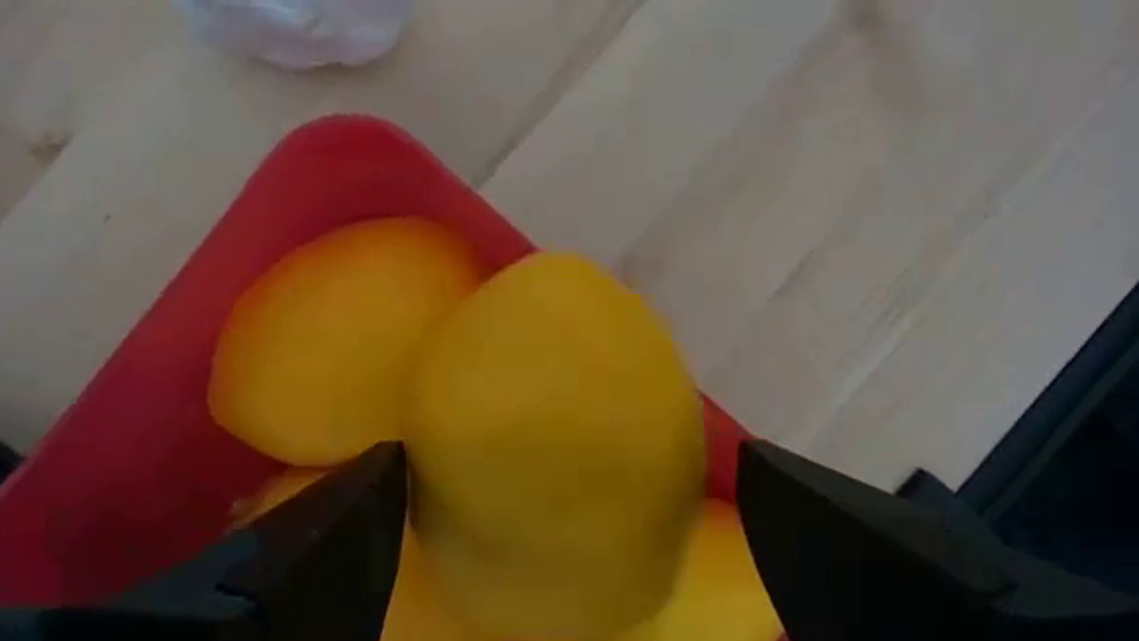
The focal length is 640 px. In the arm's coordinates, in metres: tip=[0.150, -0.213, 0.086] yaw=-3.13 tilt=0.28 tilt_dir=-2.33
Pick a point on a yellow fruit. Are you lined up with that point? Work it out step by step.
Yellow fruit: at (551, 396)
Spot straight below the gripper: (578, 465)
Error right in the image ~ -0.007 m
Error up in the image ~ 0.013 m
Image right, in the arm's axes = (cos(yaw), sin(yaw)) = (cos(-3.13), sin(-3.13)) = (-1.000, -0.012)
Image up, in the arm's axes = (-sin(yaw), cos(yaw)) = (0.012, -1.000)
Move = error right * image right + error up * image up = -0.007 * (-1.000, -0.012) + 0.013 * (0.012, -1.000) = (0.007, -0.013) m
New position = tip + move = (0.150, -0.213) + (0.007, -0.013) = (0.157, -0.226) m
Length of the move = sqrt(0.007**2 + (-0.013)**2) = 0.015 m
Lined up (within 0.02 m)? 0.015 < 0.02, so yes
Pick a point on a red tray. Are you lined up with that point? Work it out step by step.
Red tray: at (112, 504)
Spot straight below the gripper: (578, 465)
Error right in the image ~ -0.098 m
Error up in the image ~ -0.022 m
Image right, in the arm's axes = (cos(yaw), sin(yaw)) = (cos(-3.13), sin(-3.13)) = (-1.000, -0.012)
Image up, in the arm's axes = (-sin(yaw), cos(yaw)) = (0.012, -1.000)
Move = error right * image right + error up * image up = -0.098 * (-1.000, -0.012) + (-0.022) * (0.012, -1.000) = (0.098, 0.023) m
New position = tip + move = (0.150, -0.213) + (0.098, 0.023) = (0.248, -0.190) m
Length of the move = sqrt(0.098**2 + 0.023**2) = 0.101 m
Lined up (within 0.02 m)? 0.101 >= 0.02, so no
